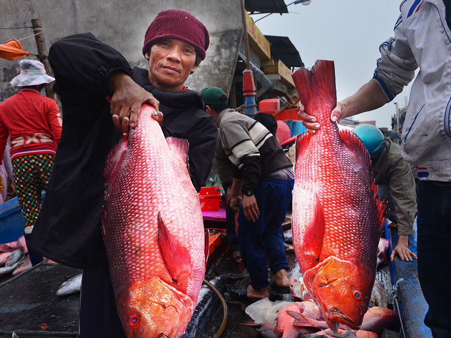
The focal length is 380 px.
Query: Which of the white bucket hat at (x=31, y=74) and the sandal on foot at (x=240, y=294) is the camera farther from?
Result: the white bucket hat
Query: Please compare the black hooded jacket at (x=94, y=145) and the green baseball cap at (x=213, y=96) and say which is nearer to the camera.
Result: the black hooded jacket
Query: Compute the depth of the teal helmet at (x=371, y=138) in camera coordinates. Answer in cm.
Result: 237.8 cm
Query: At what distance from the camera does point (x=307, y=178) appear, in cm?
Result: 123.8 cm
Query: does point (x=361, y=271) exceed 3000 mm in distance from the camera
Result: no
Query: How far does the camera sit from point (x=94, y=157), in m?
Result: 1.266 m
